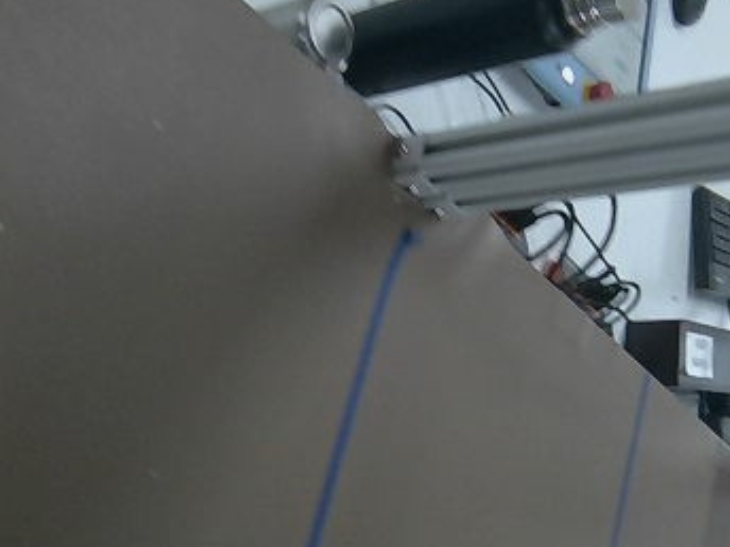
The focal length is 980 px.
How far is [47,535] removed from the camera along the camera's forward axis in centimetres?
42.8

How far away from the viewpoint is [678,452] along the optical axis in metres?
0.92

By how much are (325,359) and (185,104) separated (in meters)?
0.17

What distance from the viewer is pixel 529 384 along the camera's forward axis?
0.74 metres

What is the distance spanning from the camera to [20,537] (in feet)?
1.37

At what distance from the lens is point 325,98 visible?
0.57m

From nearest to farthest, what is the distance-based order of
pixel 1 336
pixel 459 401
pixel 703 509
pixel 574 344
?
pixel 1 336, pixel 459 401, pixel 574 344, pixel 703 509

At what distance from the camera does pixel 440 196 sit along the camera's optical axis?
0.56 m

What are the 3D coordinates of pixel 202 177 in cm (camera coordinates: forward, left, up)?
(49.7, 8.0, 4.7)

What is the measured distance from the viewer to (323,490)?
1.848 feet

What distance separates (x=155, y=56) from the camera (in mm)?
476

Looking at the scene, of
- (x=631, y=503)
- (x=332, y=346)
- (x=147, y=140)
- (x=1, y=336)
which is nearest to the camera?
(x=1, y=336)

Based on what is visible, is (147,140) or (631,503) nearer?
(147,140)

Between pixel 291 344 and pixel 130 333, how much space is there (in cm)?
11.1

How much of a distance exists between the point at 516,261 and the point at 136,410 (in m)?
0.35

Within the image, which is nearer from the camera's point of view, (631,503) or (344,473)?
(344,473)

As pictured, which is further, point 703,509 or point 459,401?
point 703,509

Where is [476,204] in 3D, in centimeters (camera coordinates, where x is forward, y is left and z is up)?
(57.0, -6.4, 3.9)

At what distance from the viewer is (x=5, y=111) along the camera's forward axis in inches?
16.61

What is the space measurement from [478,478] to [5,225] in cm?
39.1

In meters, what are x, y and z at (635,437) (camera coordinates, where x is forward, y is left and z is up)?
(0.869, -0.243, -0.147)

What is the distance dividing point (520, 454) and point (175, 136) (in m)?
0.38

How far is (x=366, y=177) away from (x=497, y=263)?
0.527 feet
